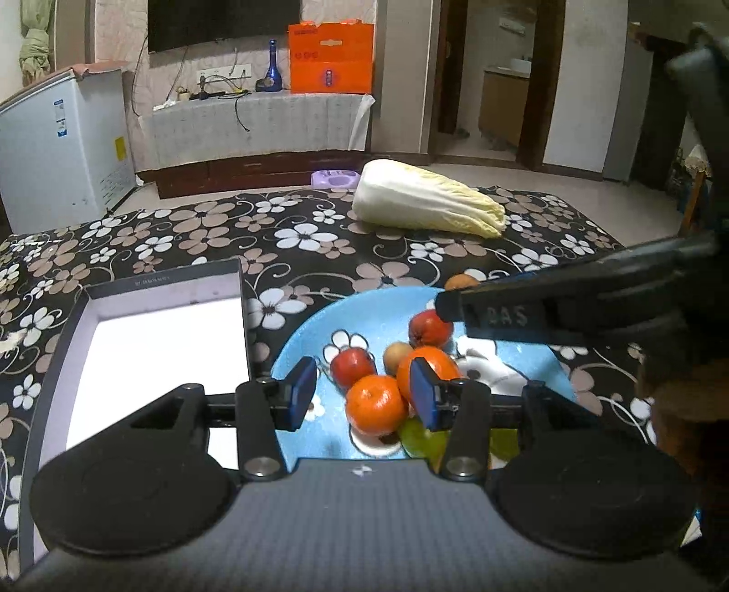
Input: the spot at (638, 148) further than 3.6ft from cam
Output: yes
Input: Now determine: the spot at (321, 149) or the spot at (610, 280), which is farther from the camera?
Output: The spot at (321, 149) sits farther back.
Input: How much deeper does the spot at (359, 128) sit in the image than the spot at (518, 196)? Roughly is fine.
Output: Depth difference is 3ft.
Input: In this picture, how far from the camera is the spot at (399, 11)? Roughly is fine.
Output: It's 5ft away.
